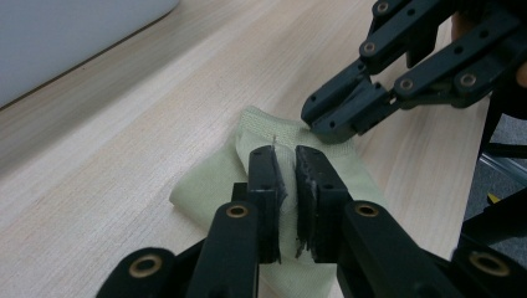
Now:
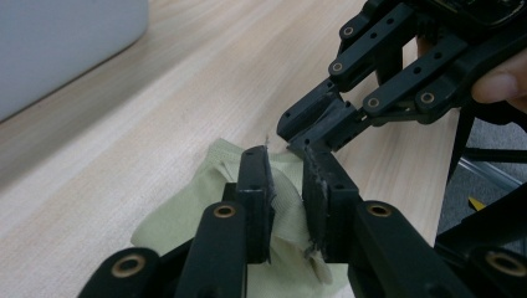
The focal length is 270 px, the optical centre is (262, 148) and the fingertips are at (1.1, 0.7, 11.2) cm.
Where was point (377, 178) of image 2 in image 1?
[402, 162]
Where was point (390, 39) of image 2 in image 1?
[429, 16]
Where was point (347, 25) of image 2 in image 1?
[381, 1]
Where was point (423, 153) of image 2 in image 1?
[449, 141]
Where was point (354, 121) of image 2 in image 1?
[383, 103]
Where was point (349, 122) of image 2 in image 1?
[378, 104]
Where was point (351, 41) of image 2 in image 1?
[384, 19]
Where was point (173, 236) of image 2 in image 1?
[209, 194]
